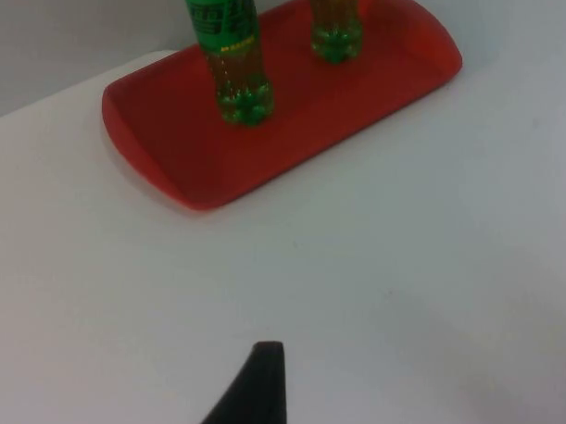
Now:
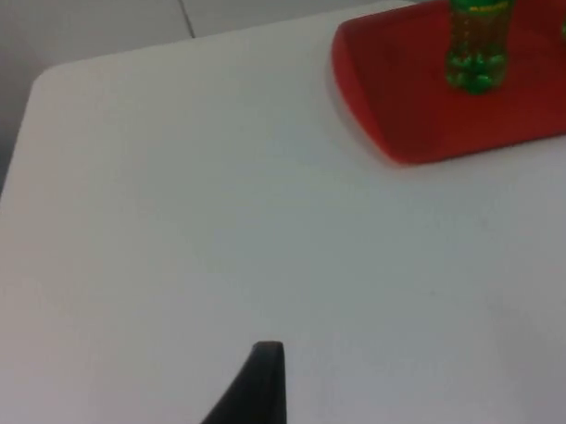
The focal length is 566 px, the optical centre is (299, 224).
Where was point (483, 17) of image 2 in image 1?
[235, 55]
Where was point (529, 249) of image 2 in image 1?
[343, 255]
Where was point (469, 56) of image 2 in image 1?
[237, 92]
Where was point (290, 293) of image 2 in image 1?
[131, 381]
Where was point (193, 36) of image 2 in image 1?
out of view
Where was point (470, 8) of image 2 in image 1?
[221, 49]
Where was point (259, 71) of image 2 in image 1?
[32, 157]
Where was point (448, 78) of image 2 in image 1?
[226, 116]
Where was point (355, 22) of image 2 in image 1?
[119, 84]
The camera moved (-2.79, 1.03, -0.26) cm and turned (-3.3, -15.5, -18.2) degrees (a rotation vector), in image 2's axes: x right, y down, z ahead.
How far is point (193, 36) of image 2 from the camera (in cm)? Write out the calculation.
Same point in image 1: out of view, so can't triangulate
Estimated depth ~ 74.8 cm
